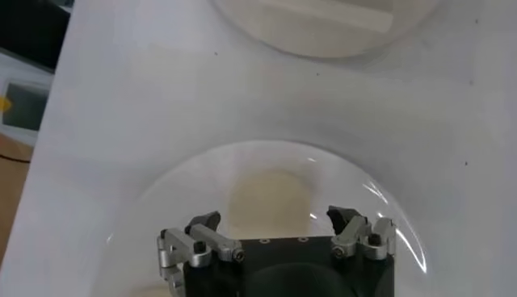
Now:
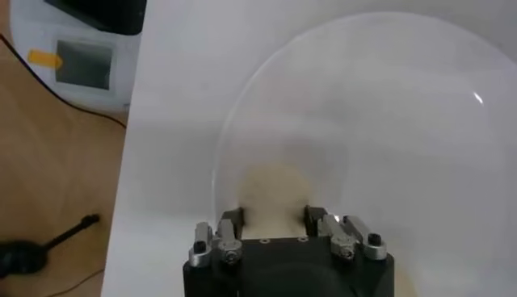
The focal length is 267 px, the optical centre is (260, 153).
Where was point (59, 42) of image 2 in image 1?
[10, 85]
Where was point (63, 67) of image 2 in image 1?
[12, 110]
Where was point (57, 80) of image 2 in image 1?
[4, 123]
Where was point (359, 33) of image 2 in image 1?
[247, 154]
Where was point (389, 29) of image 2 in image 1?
[277, 151]
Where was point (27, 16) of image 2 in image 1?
out of view
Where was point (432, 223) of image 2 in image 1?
out of view
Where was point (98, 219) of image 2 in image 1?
hidden
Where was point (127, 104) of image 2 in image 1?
hidden
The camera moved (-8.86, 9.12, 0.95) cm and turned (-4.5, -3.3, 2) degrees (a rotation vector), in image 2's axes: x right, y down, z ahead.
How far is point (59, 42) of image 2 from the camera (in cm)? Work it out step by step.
Same point in image 1: (10, 85)
Lens distortion: small
Without the rotation = (10, 85) rotated by (4.5, 3.3, -2) degrees = (30, 75)
Parallax in y = 75 - 42 = 33 px
Pixels from centre = 75 - 153 = -78 px
Depth = (focal length * move down - pixels from centre * move ahead) / parallax = (267 * 9.12 - (-78) * 0.95) / 33 = (2435.04 - (-74.1)) / 33 = 2509.14 / 33 = 76.0 cm
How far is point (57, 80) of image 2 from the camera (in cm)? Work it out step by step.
Same point in image 1: (4, 123)
Lens distortion: small
Without the rotation = (4, 123) rotated by (4.5, 3.3, -2) degrees = (28, 112)
Parallax in y = 112 - 80 = 32 px
Pixels from centre = 112 - 153 = -41 px
Depth = (focal length * move down - pixels from centre * move ahead) / parallax = (267 * 9.12 - (-41) * 0.95) / 32 = (2435.04 - (-38.95)) / 32 = 2473.99 / 32 = 77.3 cm
